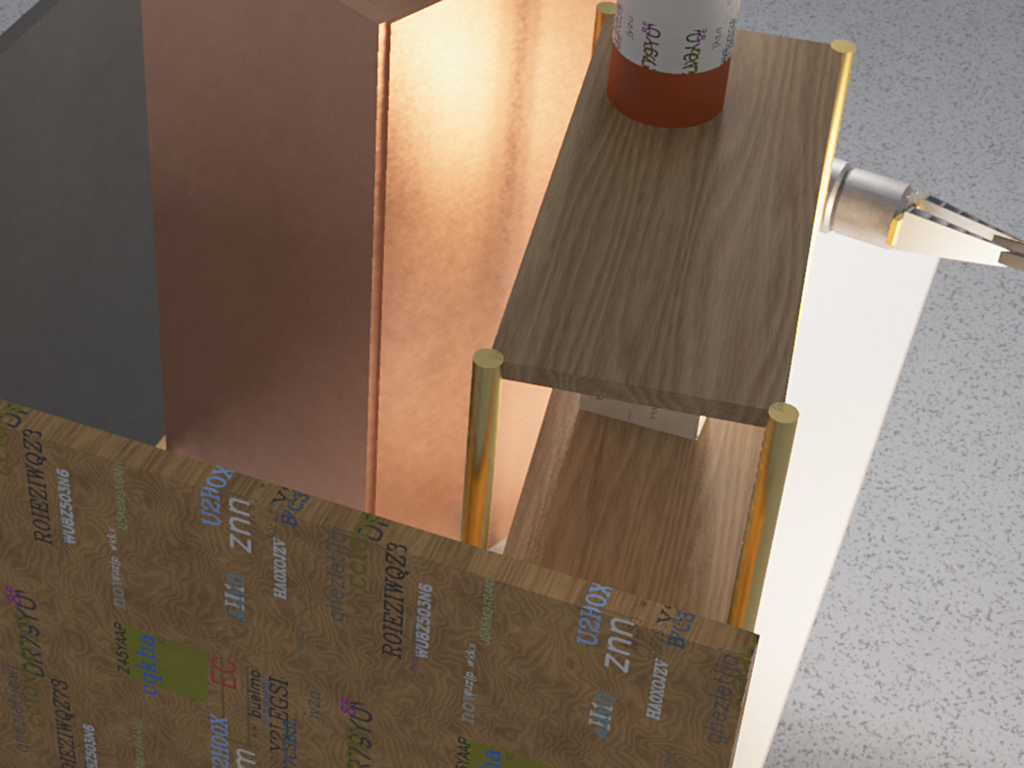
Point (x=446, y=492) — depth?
1.67 m
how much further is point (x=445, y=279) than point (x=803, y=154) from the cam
0.23 m
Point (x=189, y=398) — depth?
1.73 m
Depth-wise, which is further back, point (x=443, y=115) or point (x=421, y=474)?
point (x=421, y=474)
